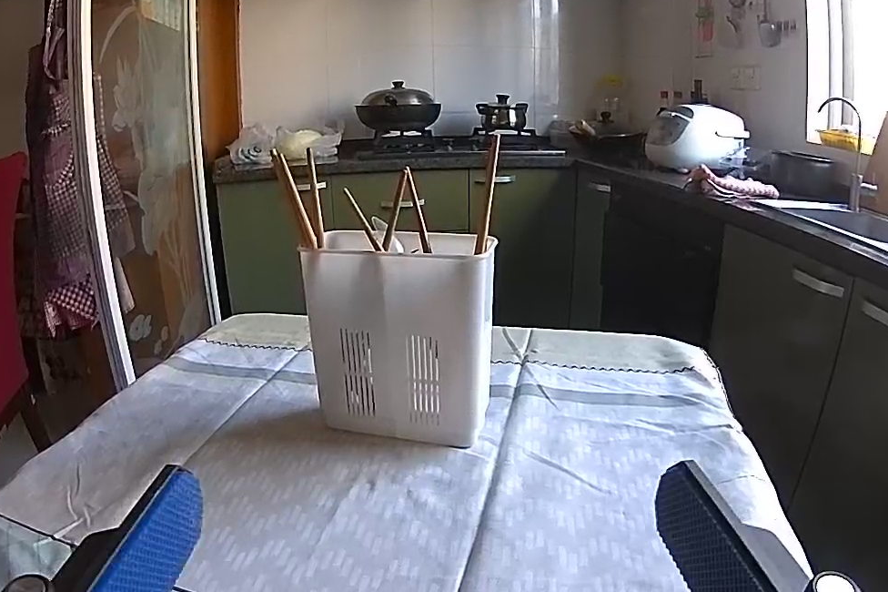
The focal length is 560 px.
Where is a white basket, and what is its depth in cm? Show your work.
Pixel: (398, 323)
Opposite edges: (310, 332), (490, 341)
Size in the image = √((490 - 310)² + (341 - 332)²) = 180 px
Actual size ≈ 13.8 cm
Distance = focal length · actual size / size in the image = 560 · 13.8 / 180 = 42.9 cm
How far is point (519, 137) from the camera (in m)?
2.07
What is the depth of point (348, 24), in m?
2.09
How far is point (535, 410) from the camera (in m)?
0.48
